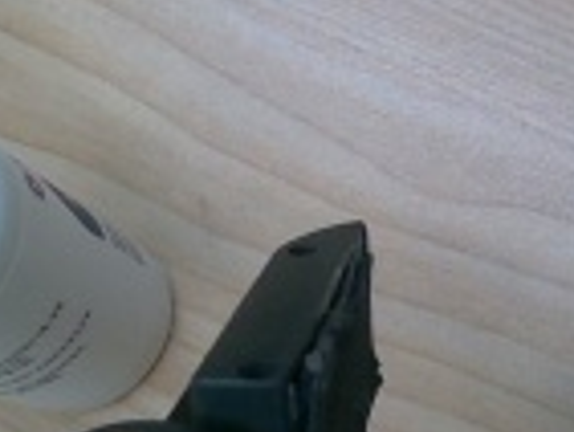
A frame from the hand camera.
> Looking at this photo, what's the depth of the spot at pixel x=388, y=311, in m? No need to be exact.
Roughly 0.15 metres
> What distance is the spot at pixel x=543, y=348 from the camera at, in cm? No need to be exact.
Roughly 14 centimetres
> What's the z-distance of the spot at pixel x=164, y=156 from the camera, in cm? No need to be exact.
Roughly 17 centimetres
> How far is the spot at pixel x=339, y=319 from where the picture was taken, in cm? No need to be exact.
Roughly 8 centimetres
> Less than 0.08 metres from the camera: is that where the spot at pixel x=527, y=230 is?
No
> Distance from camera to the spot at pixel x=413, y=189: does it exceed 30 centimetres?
No
